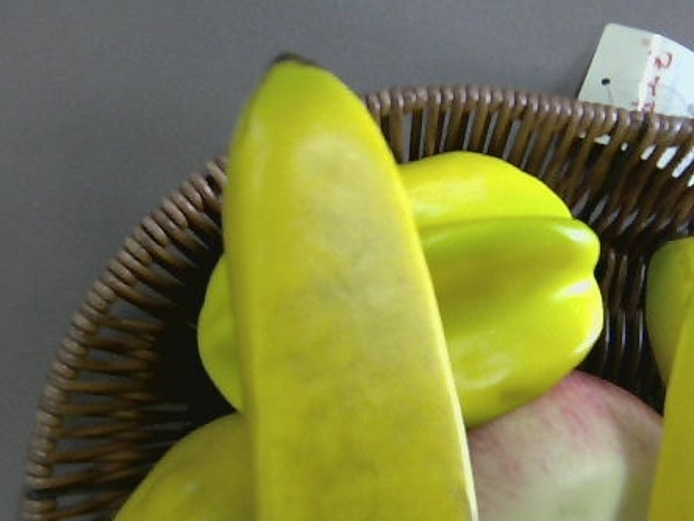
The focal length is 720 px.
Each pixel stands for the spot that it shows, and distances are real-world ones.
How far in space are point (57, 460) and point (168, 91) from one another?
0.11m

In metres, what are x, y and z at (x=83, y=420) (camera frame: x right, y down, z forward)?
(-0.070, 0.042, 0.186)

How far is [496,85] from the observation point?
239mm

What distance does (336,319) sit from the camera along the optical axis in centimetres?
11.0

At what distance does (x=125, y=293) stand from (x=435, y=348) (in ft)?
0.32

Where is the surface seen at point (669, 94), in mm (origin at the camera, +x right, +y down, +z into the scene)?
(104, -53, 243)

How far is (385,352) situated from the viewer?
0.362ft

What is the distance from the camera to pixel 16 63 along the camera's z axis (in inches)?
8.48

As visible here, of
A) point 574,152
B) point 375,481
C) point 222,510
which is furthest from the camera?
point 574,152

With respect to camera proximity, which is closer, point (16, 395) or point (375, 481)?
point (375, 481)

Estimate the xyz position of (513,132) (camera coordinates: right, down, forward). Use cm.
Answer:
(4.5, -3.4, 20.0)

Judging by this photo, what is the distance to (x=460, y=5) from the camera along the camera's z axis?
23.8cm

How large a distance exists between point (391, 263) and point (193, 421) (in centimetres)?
11.5

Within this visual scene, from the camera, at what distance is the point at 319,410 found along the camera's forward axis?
10.8 centimetres

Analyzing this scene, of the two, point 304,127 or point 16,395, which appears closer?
point 304,127

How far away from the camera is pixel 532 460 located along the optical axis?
0.534 feet

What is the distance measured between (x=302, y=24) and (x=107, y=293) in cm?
10.7

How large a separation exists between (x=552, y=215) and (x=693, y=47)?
0.12 meters

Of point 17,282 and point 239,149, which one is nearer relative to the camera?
point 239,149

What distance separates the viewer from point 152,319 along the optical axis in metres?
0.19

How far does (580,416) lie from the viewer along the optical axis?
168 millimetres

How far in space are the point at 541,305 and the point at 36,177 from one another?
0.495 ft

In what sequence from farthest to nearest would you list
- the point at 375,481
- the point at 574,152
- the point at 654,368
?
1. the point at 654,368
2. the point at 574,152
3. the point at 375,481
